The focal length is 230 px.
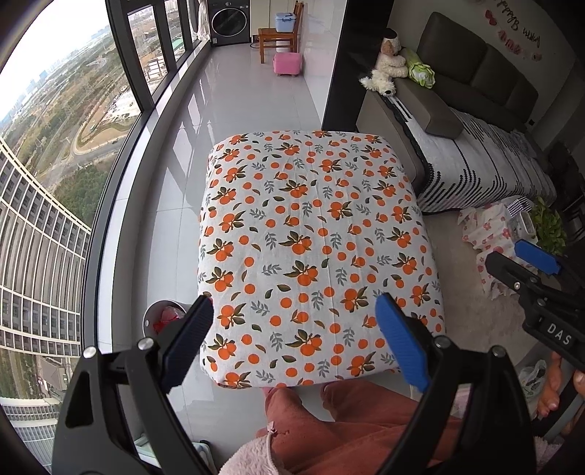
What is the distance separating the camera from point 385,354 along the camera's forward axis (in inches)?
14.66

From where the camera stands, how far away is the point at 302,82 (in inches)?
73.11

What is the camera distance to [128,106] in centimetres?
113.3

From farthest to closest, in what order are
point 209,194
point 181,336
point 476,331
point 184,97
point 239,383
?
point 184,97 → point 476,331 → point 209,194 → point 239,383 → point 181,336

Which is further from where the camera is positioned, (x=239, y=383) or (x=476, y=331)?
(x=476, y=331)

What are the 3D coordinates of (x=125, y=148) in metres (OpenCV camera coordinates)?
(-1.131, -0.597, 1.105)

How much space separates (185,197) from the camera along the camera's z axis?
1223 millimetres

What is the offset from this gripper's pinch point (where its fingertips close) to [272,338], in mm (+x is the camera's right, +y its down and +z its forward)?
(-39, 149, 248)

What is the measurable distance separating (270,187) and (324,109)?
3.890 ft

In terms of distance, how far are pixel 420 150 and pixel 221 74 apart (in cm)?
222.3

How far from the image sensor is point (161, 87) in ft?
4.75

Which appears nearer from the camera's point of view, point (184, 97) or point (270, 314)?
point (270, 314)

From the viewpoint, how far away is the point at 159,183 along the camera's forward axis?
126.1 centimetres

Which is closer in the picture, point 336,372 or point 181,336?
point 181,336

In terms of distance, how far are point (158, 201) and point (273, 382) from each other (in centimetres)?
127.2

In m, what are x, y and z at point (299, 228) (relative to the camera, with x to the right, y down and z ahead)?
(0.012, -0.019, 0.471)

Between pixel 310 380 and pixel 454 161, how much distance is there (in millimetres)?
1184

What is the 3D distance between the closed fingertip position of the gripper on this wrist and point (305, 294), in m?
0.29

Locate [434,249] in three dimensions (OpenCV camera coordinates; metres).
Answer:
(0.827, 0.073, 1.141)

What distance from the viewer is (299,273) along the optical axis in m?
0.43

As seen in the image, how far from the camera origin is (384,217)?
495 mm

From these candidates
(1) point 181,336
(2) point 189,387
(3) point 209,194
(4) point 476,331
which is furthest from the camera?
(4) point 476,331

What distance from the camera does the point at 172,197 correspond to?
4.008ft

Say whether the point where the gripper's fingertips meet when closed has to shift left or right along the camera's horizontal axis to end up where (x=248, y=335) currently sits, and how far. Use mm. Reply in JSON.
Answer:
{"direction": "left", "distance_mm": 83}

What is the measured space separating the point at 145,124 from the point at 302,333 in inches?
68.35

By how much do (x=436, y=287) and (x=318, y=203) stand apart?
33.8 cm

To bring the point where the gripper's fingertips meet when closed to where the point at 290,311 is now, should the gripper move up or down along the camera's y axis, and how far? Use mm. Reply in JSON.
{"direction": "down", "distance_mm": 102}
